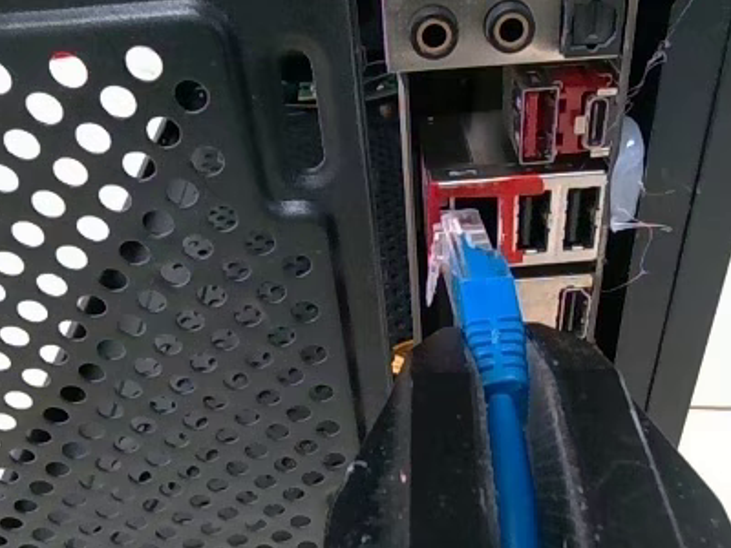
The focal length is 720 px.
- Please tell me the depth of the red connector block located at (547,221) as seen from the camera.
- It's about 5.2 inches away.
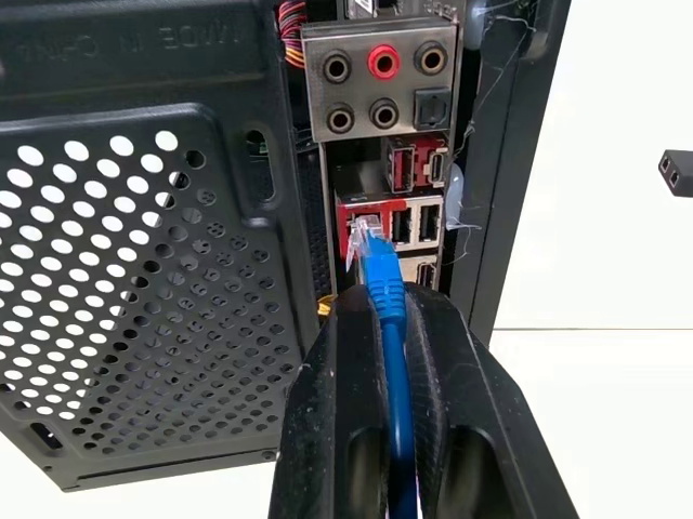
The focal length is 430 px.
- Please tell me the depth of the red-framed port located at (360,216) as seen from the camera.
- It's about 5.1 inches away.
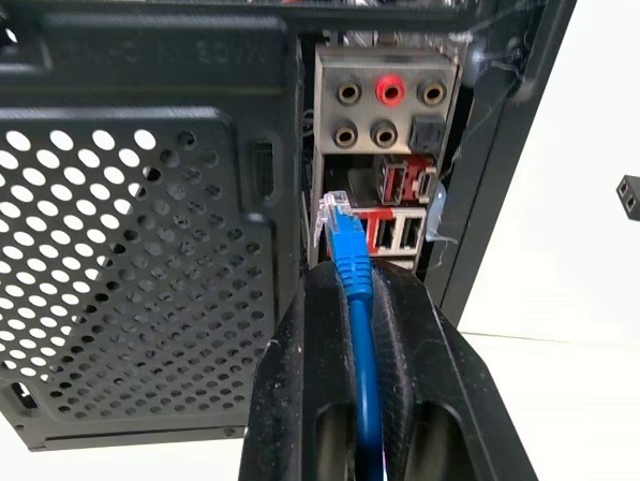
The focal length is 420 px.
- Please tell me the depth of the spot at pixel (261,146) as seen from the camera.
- It's about 4.7 inches away.
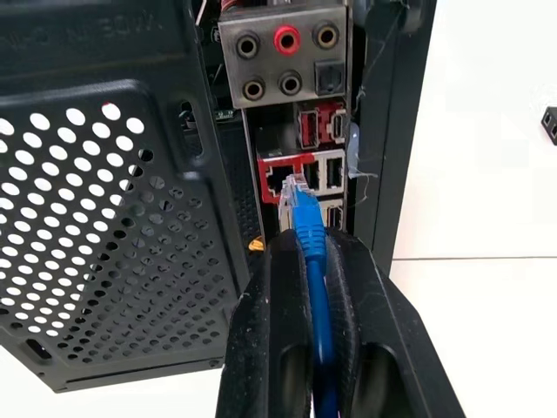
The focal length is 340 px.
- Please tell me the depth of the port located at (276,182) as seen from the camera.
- It's about 5.1 inches away.
